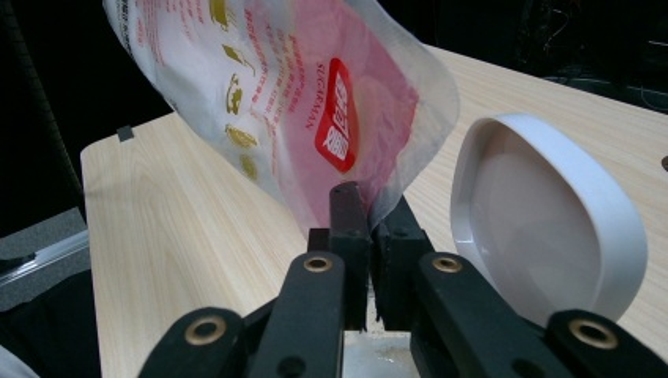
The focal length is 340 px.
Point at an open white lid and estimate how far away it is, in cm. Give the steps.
Location: (544, 229)
Endpoints: (463, 143), (628, 308)
Apparent span = sqrt((628 - 463)^2 + (308 - 143)^2) = 233 px
Real span ≈ 7.5 cm
Distance from the camera = focal length * real span / apparent span = 340 * 7.5 / 233 = 10.9 cm
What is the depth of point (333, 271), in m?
0.068
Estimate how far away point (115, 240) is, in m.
0.354
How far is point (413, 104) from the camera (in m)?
0.087
